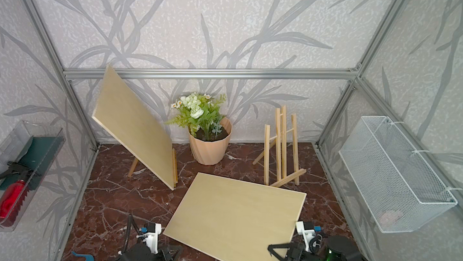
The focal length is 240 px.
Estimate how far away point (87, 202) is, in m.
1.009
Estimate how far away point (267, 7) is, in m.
0.805
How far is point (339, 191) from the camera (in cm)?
109.5
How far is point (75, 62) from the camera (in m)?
0.939
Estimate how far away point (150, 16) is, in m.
0.824
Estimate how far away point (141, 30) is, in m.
0.855
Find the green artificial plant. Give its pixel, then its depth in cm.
(203, 113), 93.3 cm
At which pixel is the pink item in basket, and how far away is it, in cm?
(387, 218), 72.7 cm
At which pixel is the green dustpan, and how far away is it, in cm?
(36, 159), 72.6 cm
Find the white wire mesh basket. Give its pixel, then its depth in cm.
(408, 195), 61.7 cm
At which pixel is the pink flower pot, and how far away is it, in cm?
(204, 152), 104.0 cm
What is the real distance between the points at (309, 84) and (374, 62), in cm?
23.0
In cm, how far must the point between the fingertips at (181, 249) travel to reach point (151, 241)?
11.2
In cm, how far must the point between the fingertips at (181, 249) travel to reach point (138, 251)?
20.8
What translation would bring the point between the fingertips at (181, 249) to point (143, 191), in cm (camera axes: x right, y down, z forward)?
-18.6, -15.6, 27.4
